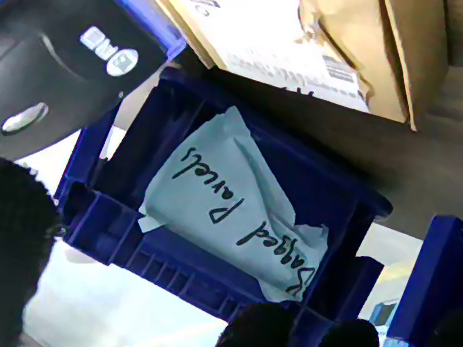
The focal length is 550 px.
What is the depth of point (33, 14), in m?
0.147
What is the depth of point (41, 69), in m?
0.161
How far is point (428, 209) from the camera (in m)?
0.403
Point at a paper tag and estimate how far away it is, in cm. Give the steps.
Position in the image: (215, 196)
Edges: (169, 159), (327, 245)
Size in pixels = sqrt((327 - 169)^2 + (245 - 159)^2) = 180 px
Actual size: about 12.4 cm
Depth = focal length * actual size / size in pixels = 550 * 12.4 / 180 = 37.9 cm
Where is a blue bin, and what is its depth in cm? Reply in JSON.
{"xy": [335, 201], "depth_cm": 39.1}
